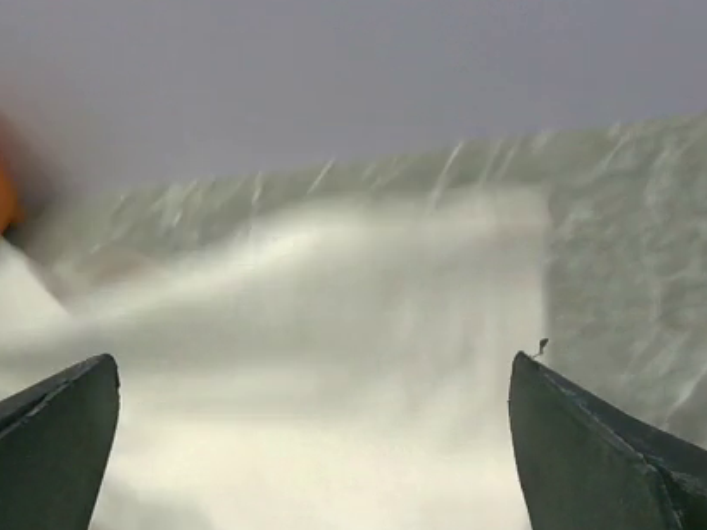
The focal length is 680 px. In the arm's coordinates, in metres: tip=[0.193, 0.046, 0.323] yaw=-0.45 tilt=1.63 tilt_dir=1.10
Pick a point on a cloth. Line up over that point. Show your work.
Cloth: at (311, 525)
Spot straight below the gripper: below the image
Offset right in the image ≈ -0.110 m
Offset up in the image ≈ 0.117 m
Image right, in the arm's axes = (cos(yaw), sin(yaw)) = (cos(-0.45), sin(-0.45)) = (0.900, -0.435)
Image up, in the arm's axes = (-sin(yaw), cos(yaw)) = (0.435, 0.900)
Move = offset right · image right + offset up · image up = -0.110 · (0.900, -0.435) + 0.117 · (0.435, 0.900) = (-0.048, 0.153) m
Target = tip + move = (0.193, 0.046) + (-0.048, 0.153) = (0.145, 0.199) m
Length of the move = √((-0.048)² + 0.153²) = 0.160 m
Lined up before moving (within 0.02 m)? 0.160 ≥ 0.02, so no
